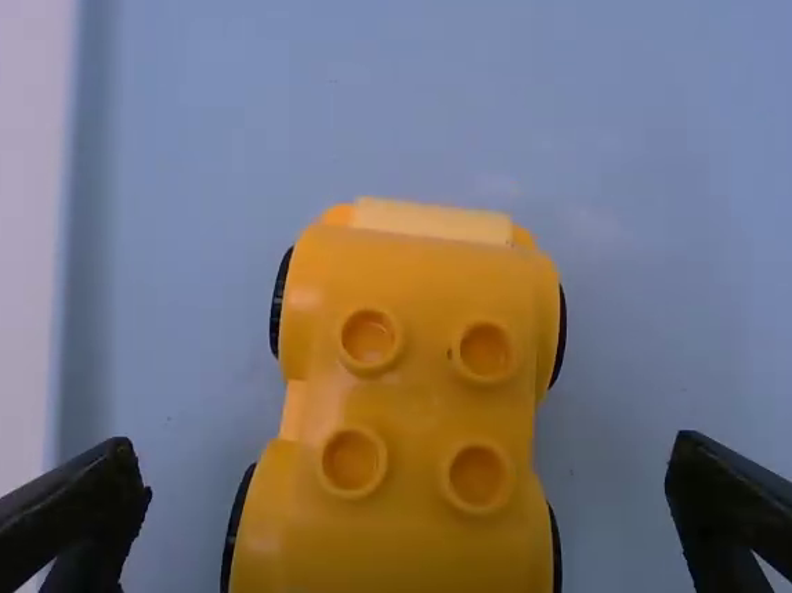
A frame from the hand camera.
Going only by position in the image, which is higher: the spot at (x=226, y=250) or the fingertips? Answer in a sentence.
In the image, the spot at (x=226, y=250) appears higher than the fingertips.

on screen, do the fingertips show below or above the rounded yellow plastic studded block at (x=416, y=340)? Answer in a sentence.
The fingertips appear below the rounded yellow plastic studded block at (x=416, y=340) in the picture.

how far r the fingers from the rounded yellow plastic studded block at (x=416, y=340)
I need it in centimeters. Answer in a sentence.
The gap between the jaw tips and the rounded yellow plastic studded block at (x=416, y=340) is about 2.8 cm.

